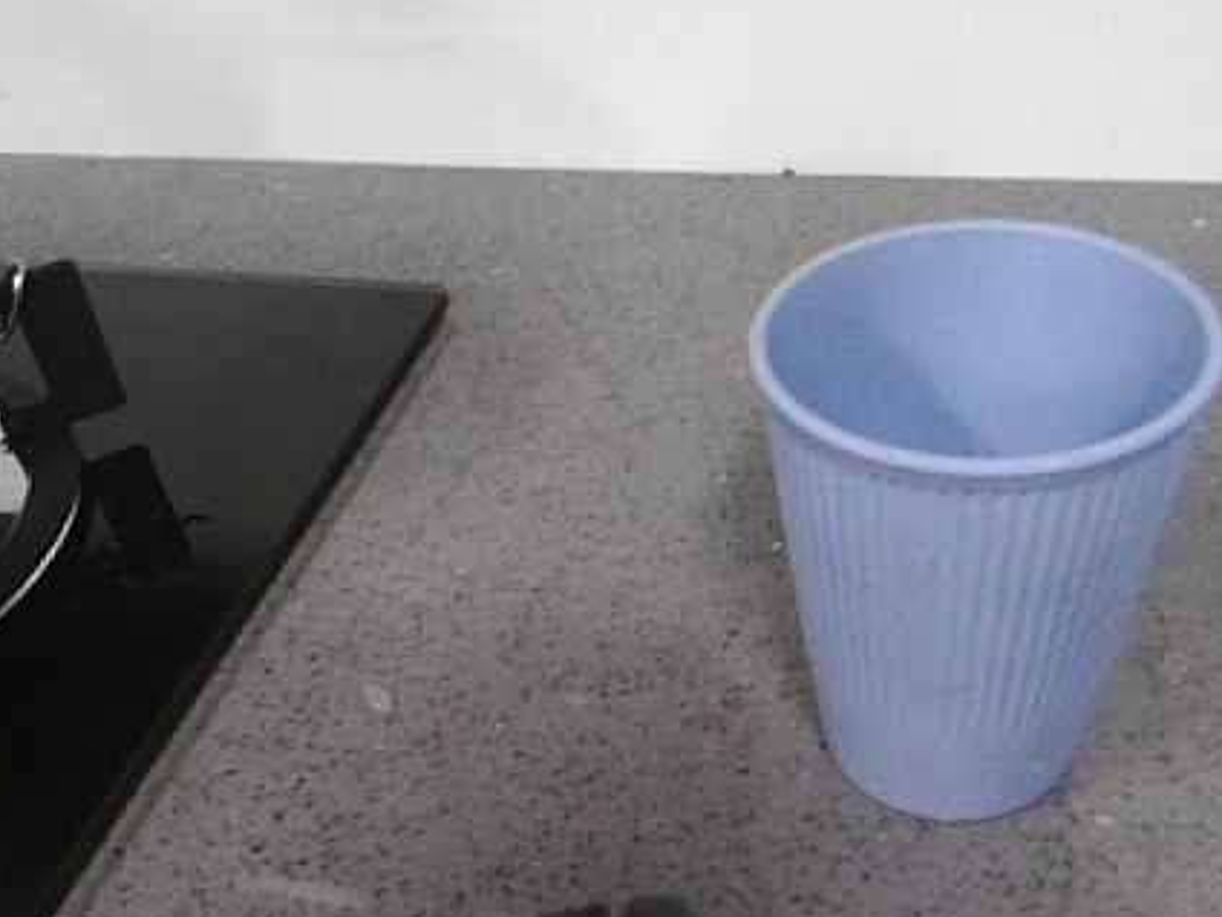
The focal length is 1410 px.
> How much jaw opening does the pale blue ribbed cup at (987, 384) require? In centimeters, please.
approximately 7.4 centimeters
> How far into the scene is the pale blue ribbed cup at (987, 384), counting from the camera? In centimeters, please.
approximately 29.0 centimeters
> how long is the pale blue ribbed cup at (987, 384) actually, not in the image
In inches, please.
approximately 4.6 inches
